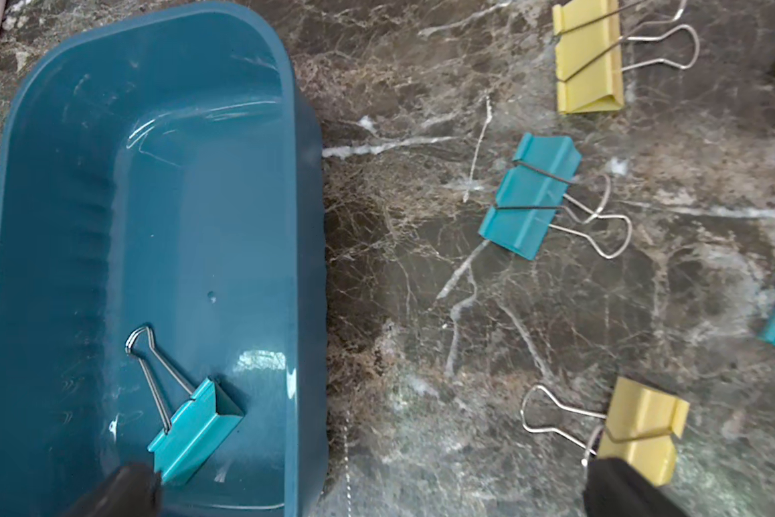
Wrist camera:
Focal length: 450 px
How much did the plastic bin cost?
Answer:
Can't tell from the photo.
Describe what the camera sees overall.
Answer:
A blue-teal plastic bin sits on the left of a brown and grey marbled surface, with a turquoise binder clip inside it. More binder clips, in yellow and turquoise, lie on the surface to the right. Dark, blurry gripper tips show at the bottom edge.
Could you estimate how far the dark teal storage box at pixel [146, 219] is from the camera in centimeters? Leave out the unit.
Answer:
27.3
Does the dark teal storage box at pixel [146, 219] lie left or right of the jaws?
Answer:
left
